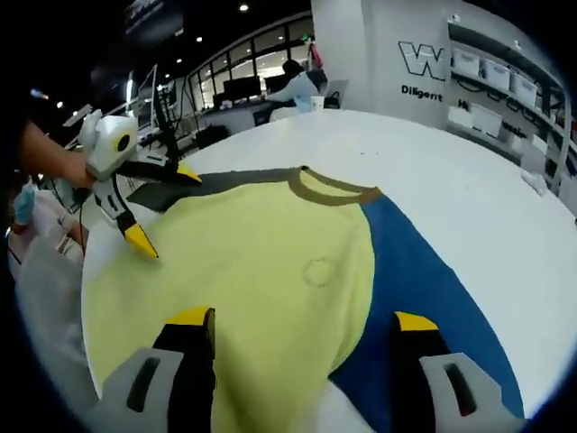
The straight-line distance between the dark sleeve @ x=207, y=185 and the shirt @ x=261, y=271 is 231 millimeters.
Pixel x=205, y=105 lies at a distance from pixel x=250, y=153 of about 5967 millimeters.
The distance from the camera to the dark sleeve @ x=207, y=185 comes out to 317 millimeters.
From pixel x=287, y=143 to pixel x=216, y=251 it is 345 millimeters.
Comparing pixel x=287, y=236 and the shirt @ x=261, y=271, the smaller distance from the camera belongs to the shirt @ x=261, y=271.
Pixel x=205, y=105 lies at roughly 4419 millimeters from the camera.
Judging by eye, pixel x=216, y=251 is 192 millimeters from the camera.
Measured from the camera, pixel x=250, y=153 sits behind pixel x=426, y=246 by 254 millimeters.
